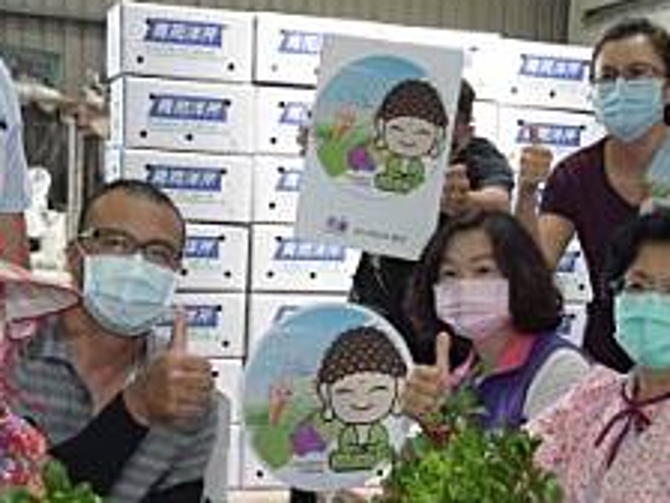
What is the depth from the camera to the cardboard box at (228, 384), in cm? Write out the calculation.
Edge pixels: (234, 359), (234, 417)
True size across the line of sight ≈ 29.3 cm
Size in pixels = 417 - 359 = 58 px
Focal length ≈ 1390 px
Distance = focal length * true size / size in pixels = 1390 * 29.3 / 58 = 702.2 cm
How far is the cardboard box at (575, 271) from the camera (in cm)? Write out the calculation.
Edge pixels: (572, 238), (583, 303)
True size across the line of sight ≈ 35.5 cm
Size in pixels = sqrt((583 - 572)^2 + (303 - 238)^2) = 66 px
Distance = focal length * true size / size in pixels = 1390 * 35.5 / 66 = 747.7 cm
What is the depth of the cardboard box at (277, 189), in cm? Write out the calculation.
Edge pixels: (276, 155), (276, 223)
True size across the line of sight ≈ 33.9 cm
Size in pixels = 223 - 155 = 68 px
Distance = focal length * true size / size in pixels = 1390 * 33.9 / 68 = 693.0 cm
